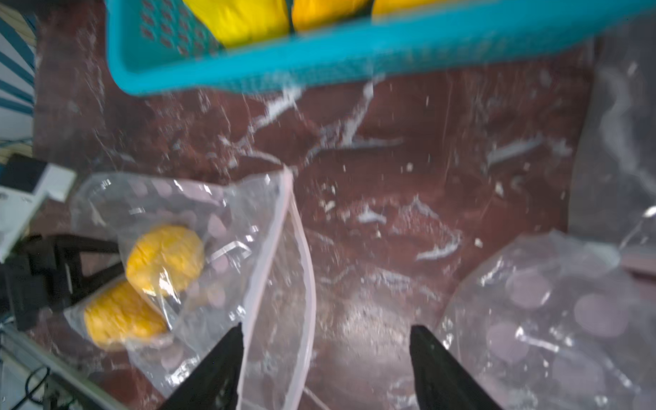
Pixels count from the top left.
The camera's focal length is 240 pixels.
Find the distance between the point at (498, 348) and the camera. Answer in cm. About 18.1 centimeters from the camera.
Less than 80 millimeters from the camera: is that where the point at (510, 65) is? no
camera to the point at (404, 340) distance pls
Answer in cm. Approximately 20.7 centimeters.
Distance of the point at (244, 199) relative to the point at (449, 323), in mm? Somewhere around 223 millimeters.
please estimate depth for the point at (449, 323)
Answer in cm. I'd say 19.4 centimeters.
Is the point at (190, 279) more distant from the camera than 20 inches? no
